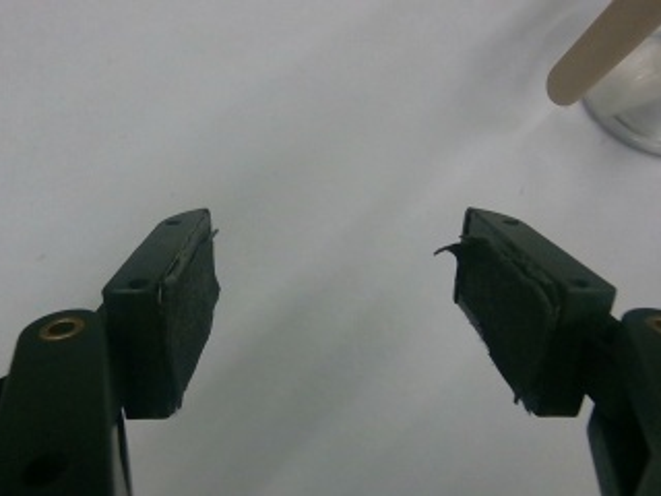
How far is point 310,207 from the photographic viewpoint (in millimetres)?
184

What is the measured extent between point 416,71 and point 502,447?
0.164 metres

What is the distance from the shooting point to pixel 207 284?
0.322 ft

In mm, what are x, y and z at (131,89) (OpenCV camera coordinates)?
(-88, -70, 193)

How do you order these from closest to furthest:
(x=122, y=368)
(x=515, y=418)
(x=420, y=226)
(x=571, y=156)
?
(x=122, y=368) → (x=515, y=418) → (x=420, y=226) → (x=571, y=156)

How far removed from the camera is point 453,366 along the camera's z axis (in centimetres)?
17.0

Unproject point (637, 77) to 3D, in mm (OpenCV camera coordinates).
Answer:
(147, -82, 222)

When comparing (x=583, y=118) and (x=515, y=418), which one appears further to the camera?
(x=583, y=118)

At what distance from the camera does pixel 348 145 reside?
19.6 cm

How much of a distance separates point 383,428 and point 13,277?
0.483 ft

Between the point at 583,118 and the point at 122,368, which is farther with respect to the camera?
the point at 583,118

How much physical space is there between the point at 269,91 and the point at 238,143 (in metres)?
0.030

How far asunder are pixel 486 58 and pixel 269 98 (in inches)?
4.23

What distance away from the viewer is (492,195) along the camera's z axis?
0.644ft

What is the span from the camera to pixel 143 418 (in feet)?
0.252

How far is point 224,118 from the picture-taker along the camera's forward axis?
0.633 feet

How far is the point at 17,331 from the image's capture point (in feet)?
0.507

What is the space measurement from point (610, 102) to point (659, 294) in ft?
0.302

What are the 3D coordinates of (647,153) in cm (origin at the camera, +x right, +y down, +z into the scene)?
(14.6, -4.4, 21.4)

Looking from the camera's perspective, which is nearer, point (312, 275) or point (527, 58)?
point (312, 275)

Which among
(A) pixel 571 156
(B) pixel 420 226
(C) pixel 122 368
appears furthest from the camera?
(A) pixel 571 156

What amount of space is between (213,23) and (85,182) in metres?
0.097

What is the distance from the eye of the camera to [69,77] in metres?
0.191
